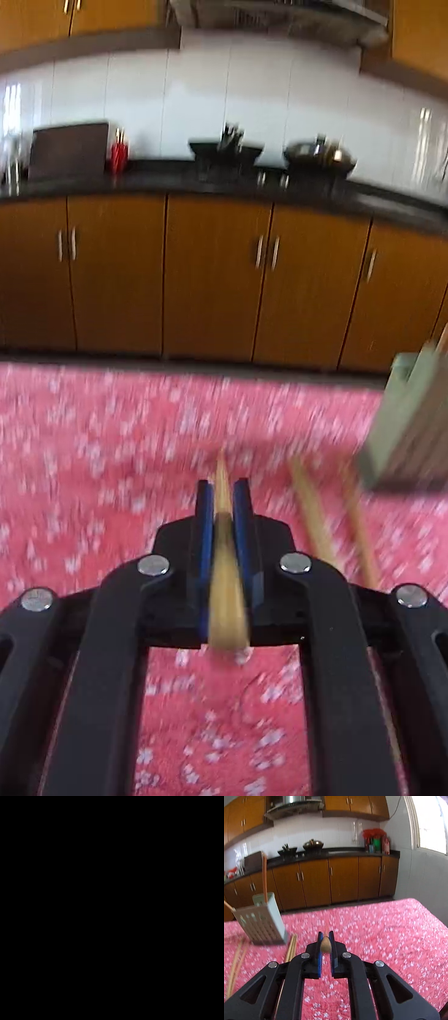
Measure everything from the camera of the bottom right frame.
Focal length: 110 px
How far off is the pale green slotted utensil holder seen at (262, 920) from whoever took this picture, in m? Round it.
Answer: 0.22 meters
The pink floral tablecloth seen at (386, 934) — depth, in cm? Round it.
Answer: 30 centimeters
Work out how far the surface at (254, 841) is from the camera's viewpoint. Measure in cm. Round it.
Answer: 123 centimeters
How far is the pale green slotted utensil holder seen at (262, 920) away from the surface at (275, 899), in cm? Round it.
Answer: 134 centimeters
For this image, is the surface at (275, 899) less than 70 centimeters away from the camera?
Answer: no
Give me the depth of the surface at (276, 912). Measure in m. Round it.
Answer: 0.24 meters
